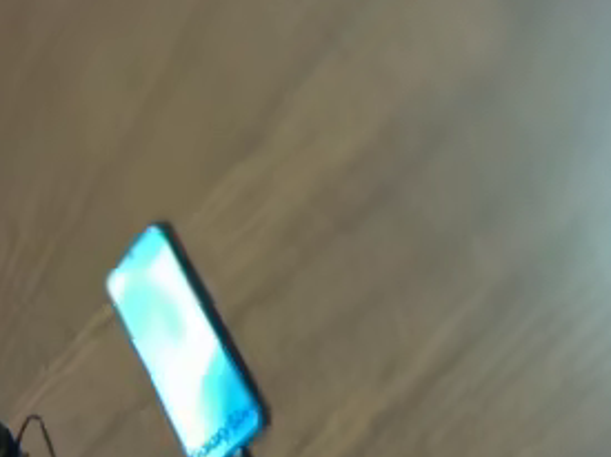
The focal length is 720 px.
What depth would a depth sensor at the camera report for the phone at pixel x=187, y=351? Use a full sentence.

The phone at pixel x=187, y=351 appears at a camera distance of 0.489 m.

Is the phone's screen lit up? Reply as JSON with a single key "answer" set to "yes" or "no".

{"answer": "yes"}

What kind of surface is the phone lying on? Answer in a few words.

A brown, wood-grained surface

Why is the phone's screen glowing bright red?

It isn't red; it's light blue.

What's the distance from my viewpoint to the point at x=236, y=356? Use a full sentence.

Seen from the camera, the point at x=236, y=356 lies at a depth of 0.466 m.

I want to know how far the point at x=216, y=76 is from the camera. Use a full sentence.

The point at x=216, y=76 sits 0.478 m from the camera.

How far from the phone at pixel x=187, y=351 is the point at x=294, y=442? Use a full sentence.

The distance from the point at x=294, y=442 to the phone at pixel x=187, y=351 is 0.099 m.

